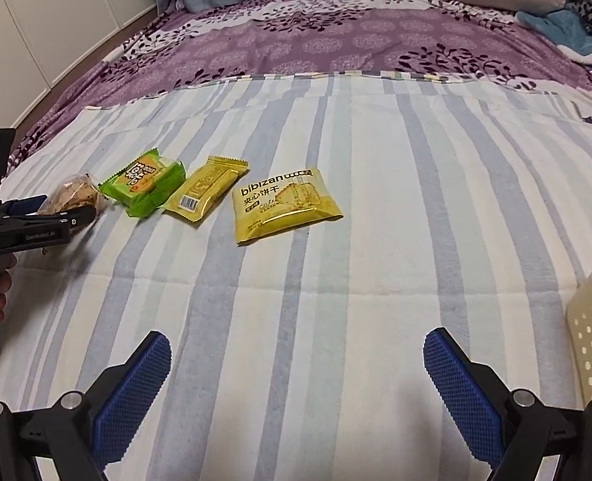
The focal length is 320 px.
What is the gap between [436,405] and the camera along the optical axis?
0.468ft

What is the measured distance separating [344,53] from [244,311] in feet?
2.009

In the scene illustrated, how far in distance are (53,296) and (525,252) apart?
40.1 cm

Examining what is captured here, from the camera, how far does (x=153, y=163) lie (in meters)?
0.288

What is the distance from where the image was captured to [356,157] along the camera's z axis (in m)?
0.275

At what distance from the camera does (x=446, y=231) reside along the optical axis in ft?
0.683

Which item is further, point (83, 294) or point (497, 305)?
point (83, 294)

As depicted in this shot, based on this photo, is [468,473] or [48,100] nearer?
[468,473]

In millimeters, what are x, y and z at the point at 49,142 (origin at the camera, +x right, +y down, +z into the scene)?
(-636, -255, 607)

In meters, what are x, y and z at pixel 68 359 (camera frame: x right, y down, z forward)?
(-0.183, 0.095, 0.194)

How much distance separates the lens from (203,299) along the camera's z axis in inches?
8.23

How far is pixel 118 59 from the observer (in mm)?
886

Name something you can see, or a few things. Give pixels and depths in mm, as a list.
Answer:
- purple floral bedspread (350,36): 651 mm

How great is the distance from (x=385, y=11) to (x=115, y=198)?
933mm

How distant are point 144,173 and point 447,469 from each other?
33.4 centimetres

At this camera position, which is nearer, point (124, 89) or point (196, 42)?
point (124, 89)

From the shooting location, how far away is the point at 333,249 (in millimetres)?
216

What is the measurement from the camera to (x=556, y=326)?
148 millimetres
